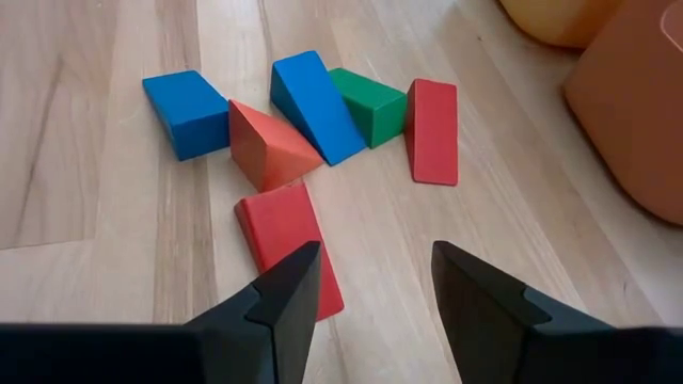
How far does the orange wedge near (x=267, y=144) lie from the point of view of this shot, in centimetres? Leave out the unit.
14.4
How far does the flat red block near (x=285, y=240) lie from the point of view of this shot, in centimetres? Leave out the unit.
14.5
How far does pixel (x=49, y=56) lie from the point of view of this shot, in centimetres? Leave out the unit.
18.5
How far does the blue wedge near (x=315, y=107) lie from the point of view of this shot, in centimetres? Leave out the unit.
19.3
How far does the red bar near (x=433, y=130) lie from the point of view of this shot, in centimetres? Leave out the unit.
20.7
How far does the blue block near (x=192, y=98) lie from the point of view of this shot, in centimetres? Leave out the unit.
17.1
